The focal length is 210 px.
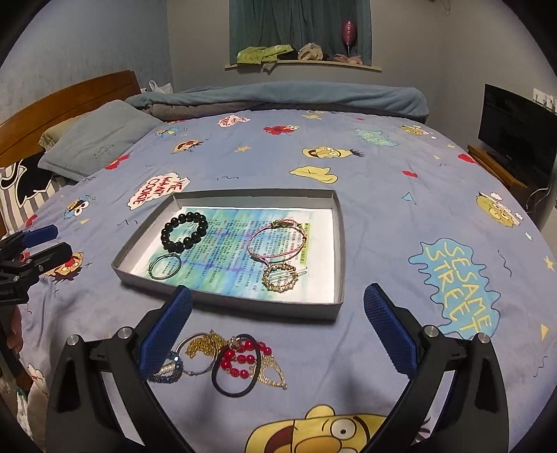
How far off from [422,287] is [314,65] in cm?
226.9

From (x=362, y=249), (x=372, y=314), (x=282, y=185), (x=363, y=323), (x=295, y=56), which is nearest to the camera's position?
(x=372, y=314)

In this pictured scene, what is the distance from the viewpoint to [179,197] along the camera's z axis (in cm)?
36.9

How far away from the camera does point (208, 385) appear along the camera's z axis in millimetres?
148

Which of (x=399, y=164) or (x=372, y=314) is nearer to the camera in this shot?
(x=372, y=314)

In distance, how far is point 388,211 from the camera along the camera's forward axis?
316 mm

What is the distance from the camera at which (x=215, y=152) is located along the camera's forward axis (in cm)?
59.2

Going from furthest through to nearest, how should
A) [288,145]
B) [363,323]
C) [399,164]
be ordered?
[288,145] → [399,164] → [363,323]

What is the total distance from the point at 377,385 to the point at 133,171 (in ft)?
2.495

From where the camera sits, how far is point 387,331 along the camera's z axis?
79 mm

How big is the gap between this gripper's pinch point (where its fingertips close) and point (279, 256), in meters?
0.137

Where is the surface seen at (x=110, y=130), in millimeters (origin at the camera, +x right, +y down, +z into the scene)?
(-833, -493, 752)

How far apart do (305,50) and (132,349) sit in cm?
259.3

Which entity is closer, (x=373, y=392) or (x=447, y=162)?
(x=373, y=392)

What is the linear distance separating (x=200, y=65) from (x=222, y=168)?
7.084 feet

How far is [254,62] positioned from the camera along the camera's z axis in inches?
65.20

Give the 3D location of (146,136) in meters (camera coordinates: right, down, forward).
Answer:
(-0.629, -0.449, 0.838)

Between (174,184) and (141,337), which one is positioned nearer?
(141,337)

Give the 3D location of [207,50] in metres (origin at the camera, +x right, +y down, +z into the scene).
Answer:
(-0.727, -1.897, 1.612)

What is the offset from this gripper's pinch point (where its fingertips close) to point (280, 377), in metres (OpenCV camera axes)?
(0.003, 0.091, 0.021)

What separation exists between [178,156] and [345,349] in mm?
671

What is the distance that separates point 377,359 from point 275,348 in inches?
3.76

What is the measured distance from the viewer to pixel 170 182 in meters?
0.472

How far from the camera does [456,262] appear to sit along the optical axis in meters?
0.216

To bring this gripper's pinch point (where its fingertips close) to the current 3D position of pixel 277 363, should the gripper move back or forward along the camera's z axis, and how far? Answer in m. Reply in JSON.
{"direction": "forward", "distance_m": 0.034}

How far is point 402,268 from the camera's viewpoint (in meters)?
0.228

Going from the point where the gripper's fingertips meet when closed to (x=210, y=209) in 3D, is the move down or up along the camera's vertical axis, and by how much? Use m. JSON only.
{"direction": "up", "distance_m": 0.070}
